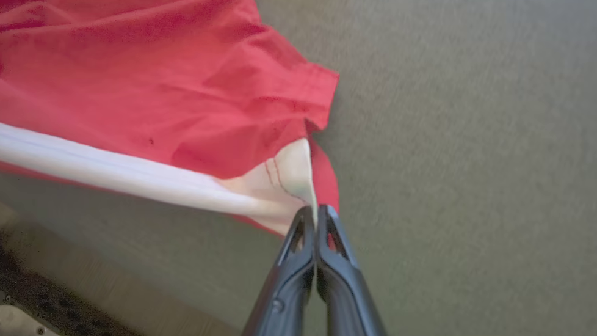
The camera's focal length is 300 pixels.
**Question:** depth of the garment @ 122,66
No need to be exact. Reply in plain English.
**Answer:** I'd say 0.24 m.

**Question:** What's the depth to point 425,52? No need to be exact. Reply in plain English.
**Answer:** Around 0.25 m.

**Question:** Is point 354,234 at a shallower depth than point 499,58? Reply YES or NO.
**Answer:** YES

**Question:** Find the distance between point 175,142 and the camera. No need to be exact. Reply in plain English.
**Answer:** 0.21 m, roughly.

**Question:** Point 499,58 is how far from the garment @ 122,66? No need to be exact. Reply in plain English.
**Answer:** That's roughly 0.30 m.

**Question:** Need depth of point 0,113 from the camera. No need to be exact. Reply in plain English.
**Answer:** 0.21 m.

